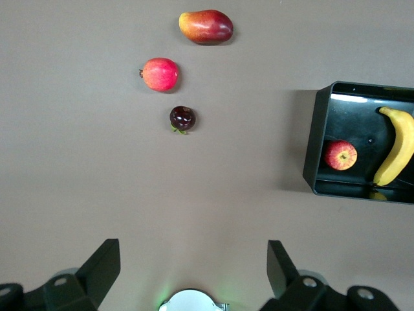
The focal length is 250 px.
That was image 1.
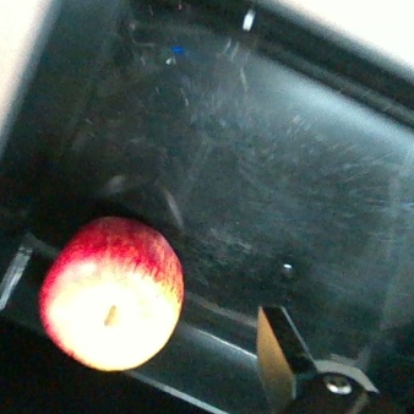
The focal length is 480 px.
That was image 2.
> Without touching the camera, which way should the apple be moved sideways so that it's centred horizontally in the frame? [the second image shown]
right
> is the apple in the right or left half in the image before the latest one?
right
